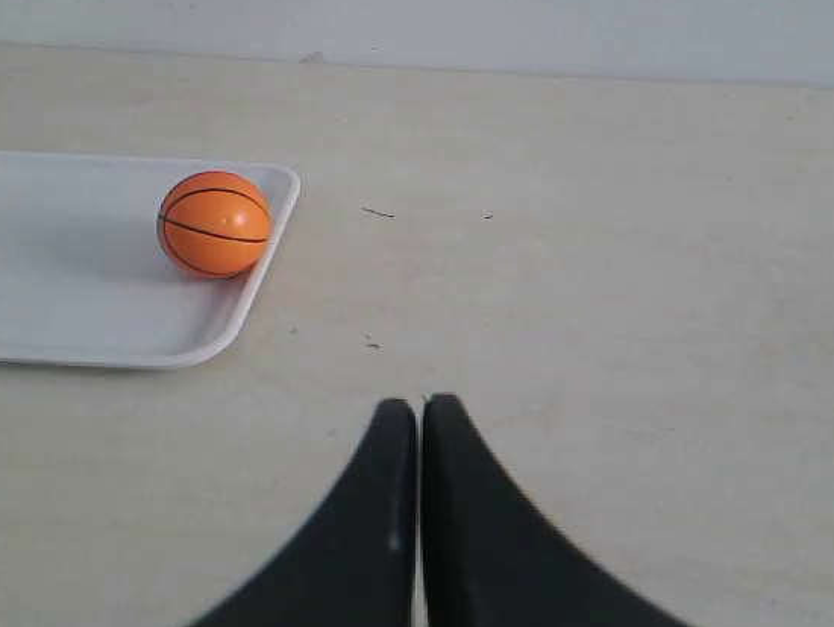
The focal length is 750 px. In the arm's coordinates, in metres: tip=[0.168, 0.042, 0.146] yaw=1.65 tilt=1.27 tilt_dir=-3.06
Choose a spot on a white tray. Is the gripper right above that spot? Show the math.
White tray: at (26, 267)
Spot straight below the gripper: below the picture
Gap right in the picture: about -0.227 m
Gap up in the picture: about 0.268 m
Picture right, in the arm's axes = (cos(yaw), sin(yaw)) = (cos(1.65), sin(1.65)) = (-0.079, 0.997)
Picture up, in the arm's axes = (-sin(yaw), cos(yaw)) = (-0.997, -0.079)
Move = gap right * picture right + gap up * picture up = -0.227 * (-0.079, 0.997) + 0.268 * (-0.997, -0.079) = (-0.249, -0.247) m
New position = tip + move = (0.168, 0.042) + (-0.249, -0.247) = (-0.081, -0.205) m
Distance to move = sqrt((-0.249)^2 + (-0.247)^2) = 0.351 m
Lined up (within 0.02 m)? 0.351 >= 0.02, so no
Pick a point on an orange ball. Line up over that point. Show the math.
Orange ball: at (214, 223)
Spot straight below the gripper: below the picture
Gap right in the picture: about -0.105 m
Gap up in the picture: about 0.244 m
Picture right, in the arm's axes = (cos(yaw), sin(yaw)) = (cos(1.65), sin(1.65)) = (-0.079, 0.997)
Picture up, in the arm's axes = (-sin(yaw), cos(yaw)) = (-0.997, -0.079)
Move = gap right * picture right + gap up * picture up = -0.105 * (-0.079, 0.997) + 0.244 * (-0.997, -0.079) = (-0.235, -0.124) m
New position = tip + move = (0.168, 0.042) + (-0.235, -0.124) = (-0.067, -0.082) m
Distance to move = sqrt((-0.235)^2 + (-0.124)^2) = 0.266 m
Lined up already (within 0.02 m)? 0.266 >= 0.02, so no
